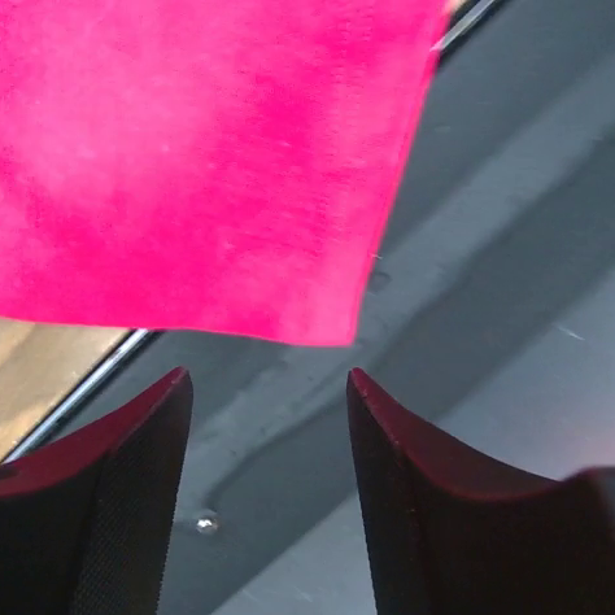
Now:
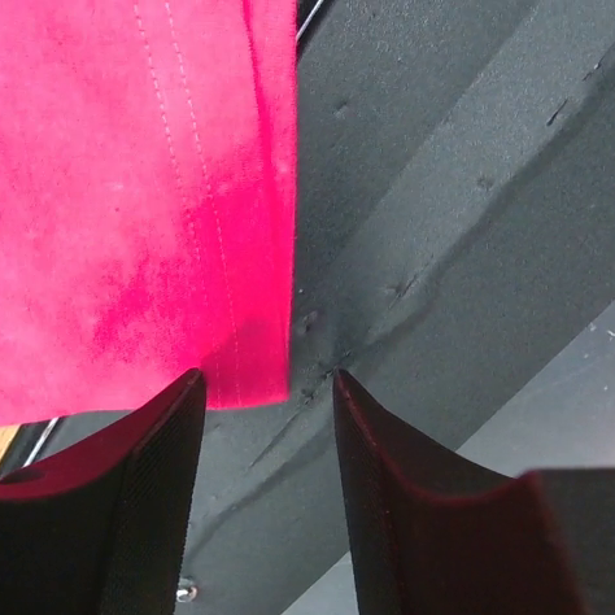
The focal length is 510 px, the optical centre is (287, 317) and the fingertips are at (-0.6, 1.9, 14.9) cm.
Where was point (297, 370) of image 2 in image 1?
[361, 322]
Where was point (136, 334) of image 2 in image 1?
[253, 266]
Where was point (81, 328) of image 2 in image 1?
[215, 250]
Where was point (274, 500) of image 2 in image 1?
[310, 439]
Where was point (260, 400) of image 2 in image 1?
[331, 340]
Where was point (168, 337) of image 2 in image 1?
[275, 275]
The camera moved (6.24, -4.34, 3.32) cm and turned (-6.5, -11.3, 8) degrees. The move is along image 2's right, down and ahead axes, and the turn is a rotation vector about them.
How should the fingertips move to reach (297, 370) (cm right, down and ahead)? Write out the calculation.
Same point in image 1: (361, 322)
Lens distortion: small
Corrected for the turn = (361, 322) rotated by (6.5, 11.3, -8) degrees = (465, 244)
Disparity in x = 465 - 297 = 168 px
Pixels from centre = 465 - 287 = 178 px
Depth = (focal length * move right - pixels from centre * move ahead) / disparity = (510 * 6.24 - 178 * 3.32) / 168 = (3182.4 - 590.96) / 168 = 2591.44 / 168 = 15.4 cm
Right of the camera = (x - centre x) * depth / focal length = (297 - 287) * 15.4 / 510 = 0.3 cm
Down from the camera = (y - centre y) * depth / focal length = (370 - 317) * 15.4 / 510 = 1.6 cm
Offset = (right, down, depth) - fingertips = (0.3, 1.6, 15.4) - (-0.6, 1.9, 14.9) = (0.9, -0.3, 0.5) cm
Is that point where the fingertips would close? maybe
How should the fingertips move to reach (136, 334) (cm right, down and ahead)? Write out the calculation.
Same point in image 1: (253, 266)
Lens distortion: small
Corrected for the turn = (253, 266) rotated by (6.5, 11.3, -8) degrees = (343, 204)
Disparity in x = 343 - 136 = 207 px
Pixels from centre = 343 - 287 = 56 px
Depth = (focal length * move right - pixels from centre * move ahead) / disparity = (510 * 6.24 - 56 * 3.32) / 207 = (3182.4 - 185.92) / 207 = 2996.48 / 207 = 14.5 cm
Right of the camera = (x - centre x) * depth / focal length = (136 - 287) * 14.5 / 510 = -4.3 cm
Down from the camera = (y - centre y) * depth / focal length = (334 - 317) * 14.5 / 510 = 0.5 cm
Offset = (right, down, depth) - fingertips = (-4.3, 0.5, 14.5) - (-0.6, 1.9, 14.9) = (-3.7, -1.4, -0.4) cm
Is that point where the fingertips would close? maybe
